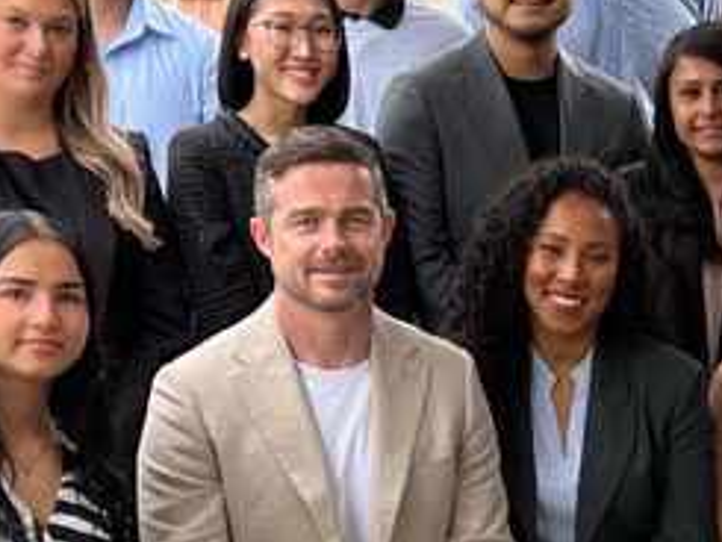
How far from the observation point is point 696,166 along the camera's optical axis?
12.9 ft

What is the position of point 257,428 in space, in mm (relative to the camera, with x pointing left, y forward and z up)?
(164, 3180, -258)

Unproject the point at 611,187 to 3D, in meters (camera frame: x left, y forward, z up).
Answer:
(-0.45, 3.43, 0.15)

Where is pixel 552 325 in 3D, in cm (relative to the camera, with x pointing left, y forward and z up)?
(-34, 342, -10)

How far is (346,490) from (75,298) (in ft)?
1.96

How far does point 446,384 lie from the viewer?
325cm

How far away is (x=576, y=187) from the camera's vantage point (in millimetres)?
3389

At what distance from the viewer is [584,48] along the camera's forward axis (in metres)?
4.81

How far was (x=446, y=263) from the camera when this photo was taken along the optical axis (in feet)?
12.8

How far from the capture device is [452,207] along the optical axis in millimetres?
3951

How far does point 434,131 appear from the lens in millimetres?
3983

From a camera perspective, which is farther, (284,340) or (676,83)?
(676,83)

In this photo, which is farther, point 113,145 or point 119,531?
point 113,145

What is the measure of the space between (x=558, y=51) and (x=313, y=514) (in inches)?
54.7

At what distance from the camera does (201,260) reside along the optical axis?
147 inches

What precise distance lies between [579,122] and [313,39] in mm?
589

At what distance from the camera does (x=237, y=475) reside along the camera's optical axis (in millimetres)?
3185

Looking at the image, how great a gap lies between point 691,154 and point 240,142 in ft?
3.01

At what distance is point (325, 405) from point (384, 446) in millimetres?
126

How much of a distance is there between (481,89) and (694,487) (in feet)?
3.46
